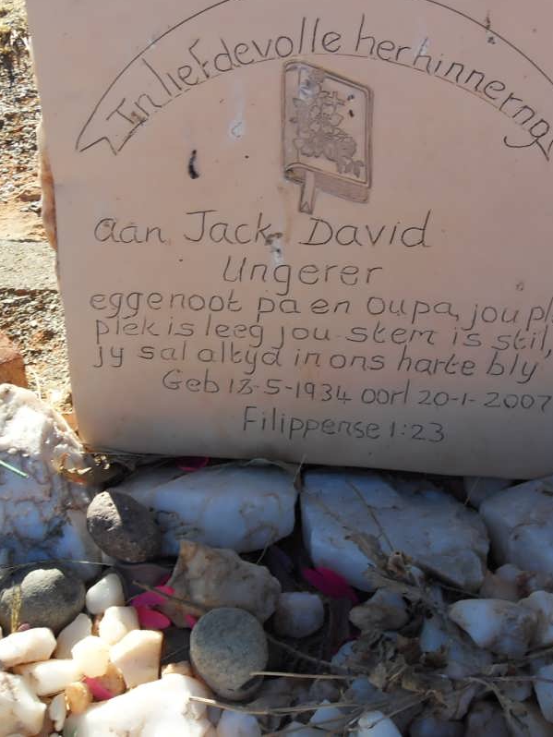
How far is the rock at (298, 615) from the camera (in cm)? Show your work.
Edges: (272, 617), (324, 617)
Real size ≈ 4.5 cm
Apparent size = 324 - 272 = 52 px
Focal length ≈ 1120 px
Depth = focal length * real size / apparent size = 1120 * 4.5 / 52 = 96.9 cm
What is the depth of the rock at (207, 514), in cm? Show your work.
Edges: (117, 488), (296, 482)
Real size ≈ 17.7 cm
Apparent size = sqrt((296 - 117)^2 + (488 - 482)^2) = 179 px
Depth = focal length * real size / apparent size = 1120 * 17.7 / 179 = 110.7 cm
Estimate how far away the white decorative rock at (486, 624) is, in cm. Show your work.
Edges: (448, 612), (535, 631)
Real size ≈ 7.9 cm
Apparent size = sqrt((535 - 448)^2 + (631 - 612)^2) = 89 px
Depth = focal length * real size / apparent size = 1120 * 7.9 / 89 = 99.4 cm
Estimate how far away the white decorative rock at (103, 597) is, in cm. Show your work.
Edges: (85, 605), (124, 590)
Real size ≈ 3.7 cm
Apparent size = sqrt((124 - 85)^2 + (605 - 590)^2) = 42 px
Depth = focal length * real size / apparent size = 1120 * 3.7 / 42 = 98.7 cm
